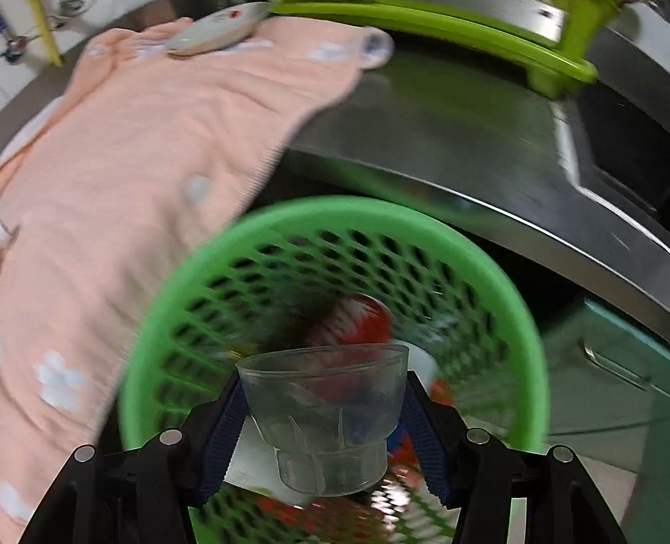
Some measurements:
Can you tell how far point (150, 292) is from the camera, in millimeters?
Looks like 198mm.

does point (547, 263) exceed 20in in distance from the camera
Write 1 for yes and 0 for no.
0

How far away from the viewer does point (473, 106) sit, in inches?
It's 9.3in away.

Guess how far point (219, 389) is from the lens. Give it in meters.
Approximately 0.250m.

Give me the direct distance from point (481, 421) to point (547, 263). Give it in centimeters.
The distance is about 12.5cm.

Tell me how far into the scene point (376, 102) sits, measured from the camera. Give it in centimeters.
About 23.9cm.

